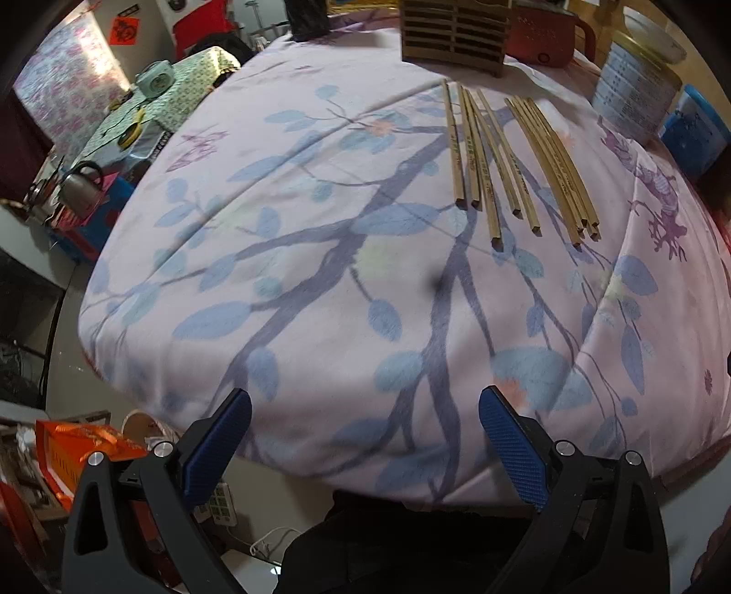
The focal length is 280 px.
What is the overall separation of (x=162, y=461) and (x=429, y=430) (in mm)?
115

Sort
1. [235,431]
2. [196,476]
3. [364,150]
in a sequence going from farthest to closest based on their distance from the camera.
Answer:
[364,150]
[235,431]
[196,476]

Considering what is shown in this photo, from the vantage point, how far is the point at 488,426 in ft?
0.34

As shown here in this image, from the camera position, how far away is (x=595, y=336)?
13.8 centimetres

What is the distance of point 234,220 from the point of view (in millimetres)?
185

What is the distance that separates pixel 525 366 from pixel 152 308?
24.1cm

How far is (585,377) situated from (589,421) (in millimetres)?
27

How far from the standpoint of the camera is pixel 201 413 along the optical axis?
140mm

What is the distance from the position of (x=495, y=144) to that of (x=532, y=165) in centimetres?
3.7

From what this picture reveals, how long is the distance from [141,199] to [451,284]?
30.4cm

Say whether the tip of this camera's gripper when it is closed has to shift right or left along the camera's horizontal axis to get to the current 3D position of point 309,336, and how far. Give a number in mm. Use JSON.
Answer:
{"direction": "left", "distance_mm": 31}

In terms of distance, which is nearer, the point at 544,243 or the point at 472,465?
the point at 472,465

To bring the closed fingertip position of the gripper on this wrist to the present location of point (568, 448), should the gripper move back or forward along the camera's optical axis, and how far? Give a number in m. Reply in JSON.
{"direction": "back", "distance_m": 0.068}

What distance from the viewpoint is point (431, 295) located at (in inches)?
6.15

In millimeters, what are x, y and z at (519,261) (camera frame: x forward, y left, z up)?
(162, -98, 32)

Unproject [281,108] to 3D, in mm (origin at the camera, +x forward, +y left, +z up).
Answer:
(237, 94, 221)

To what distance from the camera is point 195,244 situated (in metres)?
0.18

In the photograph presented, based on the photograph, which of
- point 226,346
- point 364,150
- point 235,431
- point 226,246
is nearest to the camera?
point 235,431

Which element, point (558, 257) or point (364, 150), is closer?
point (558, 257)

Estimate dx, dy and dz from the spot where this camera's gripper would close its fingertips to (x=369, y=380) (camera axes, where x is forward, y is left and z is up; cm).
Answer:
(0.6, -0.1, 0.0)

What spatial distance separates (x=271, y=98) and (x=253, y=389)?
0.32m

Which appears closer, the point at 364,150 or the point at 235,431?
the point at 235,431

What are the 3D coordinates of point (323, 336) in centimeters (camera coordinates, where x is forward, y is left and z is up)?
(14.8, 2.4, -1.3)

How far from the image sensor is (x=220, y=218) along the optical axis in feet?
0.61

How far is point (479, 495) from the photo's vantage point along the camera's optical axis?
125 mm

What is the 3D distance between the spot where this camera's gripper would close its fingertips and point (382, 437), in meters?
0.03

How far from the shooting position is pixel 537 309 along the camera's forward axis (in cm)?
14.8
